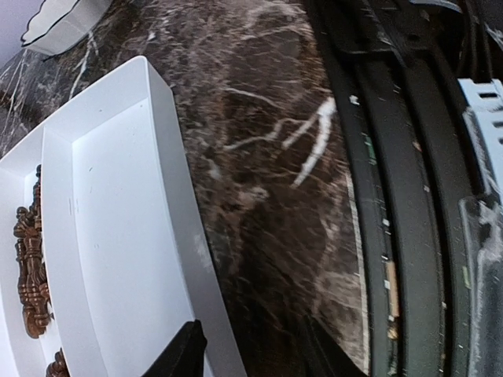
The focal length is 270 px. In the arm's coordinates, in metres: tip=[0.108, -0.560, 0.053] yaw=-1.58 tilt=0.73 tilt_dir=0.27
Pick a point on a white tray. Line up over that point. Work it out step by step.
White tray: at (131, 272)
Going straight down, the gripper lands at: (267, 315)
Offset right in the image ≈ -0.083 m
Offset up in the image ≈ 0.020 m
Image right, in the arm's axes = (cos(yaw), sin(yaw)) = (cos(-1.58), sin(-1.58)) = (-0.009, -1.000)
Image up, in the arm's axes = (-sin(yaw), cos(yaw)) = (1.000, -0.009)
Move = offset right × image right + offset up × image up = -0.083 × (-0.009, -1.000) + 0.020 × (1.000, -0.009) = (0.021, 0.083) m
New position = tip + move = (0.108, -0.560) + (0.021, 0.083) = (0.129, -0.477) m
Length of the move = √(0.021² + 0.083²) = 0.086 m
Lined up before the move (within 0.02 m)? 0.086 ≥ 0.02, so no
